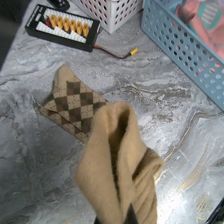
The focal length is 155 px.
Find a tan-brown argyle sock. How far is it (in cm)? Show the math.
Pixel: (72, 105)
Edge pixels: (58, 124), (86, 85)
Apparent span = √((86 − 58)² + (124 − 85)²) = 48 px
Actual span ≈ 8.4 cm
Depth = focal length × actual span ÷ apparent span = 155 × 8.4 ÷ 48 = 27.1 cm
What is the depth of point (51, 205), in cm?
24.5
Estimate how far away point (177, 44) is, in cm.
29.3
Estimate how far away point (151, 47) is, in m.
0.341
